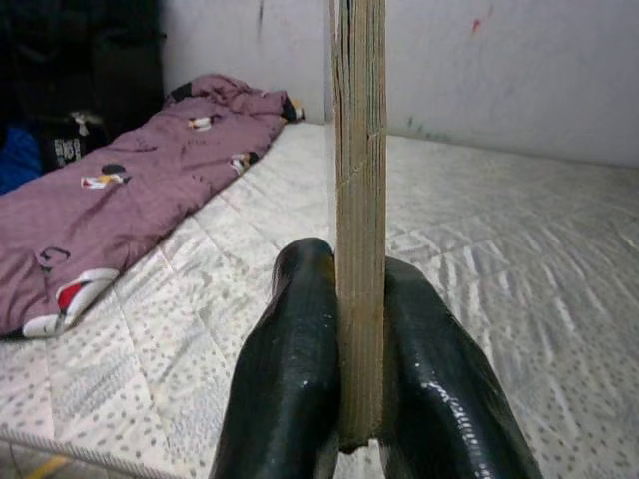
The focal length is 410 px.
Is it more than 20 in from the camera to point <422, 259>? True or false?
true
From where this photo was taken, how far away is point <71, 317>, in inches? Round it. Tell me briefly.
The estimated depth of point <71, 317> from the camera is 23 in.
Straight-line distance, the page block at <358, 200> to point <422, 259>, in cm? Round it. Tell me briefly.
The distance from the page block at <358, 200> to point <422, 259> is 76 cm.
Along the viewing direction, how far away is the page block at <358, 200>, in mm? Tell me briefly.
The camera sees the page block at <358, 200> at a depth of 64 mm.
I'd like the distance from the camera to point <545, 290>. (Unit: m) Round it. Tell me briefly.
From the viewpoint of this photo, point <545, 290> is 0.74 m away.
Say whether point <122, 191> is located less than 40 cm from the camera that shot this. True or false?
false
